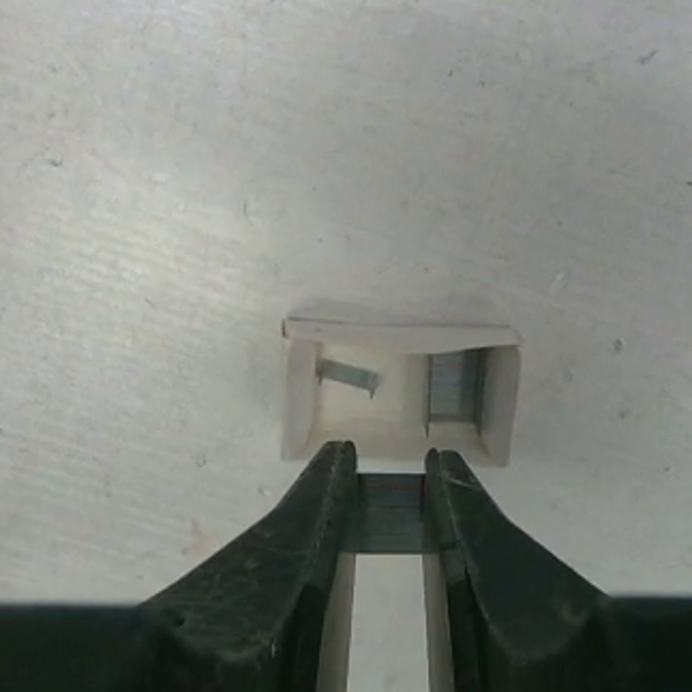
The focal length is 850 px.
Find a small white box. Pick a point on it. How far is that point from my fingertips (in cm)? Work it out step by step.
Where the fingertips would meet: pixel (390, 465), depth ≈ 14.9 cm
Small white box: pixel (399, 388), depth ≈ 19.9 cm
Ahead = object depth - fingertip depth = 19.9 - 14.9 = 5.0 cm
Right of the fingertips ≈ 0.1 cm
Down from the fingertips ≈ -1.2 cm
Distance = sqrt(ahead^2 + right^2 + down^2) = sqrt(5.0^2 + 0.1^2 + (-1.2)^2) = 5.1 cm
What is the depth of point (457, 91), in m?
0.18
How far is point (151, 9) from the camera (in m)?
0.17
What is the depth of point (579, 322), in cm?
19.6
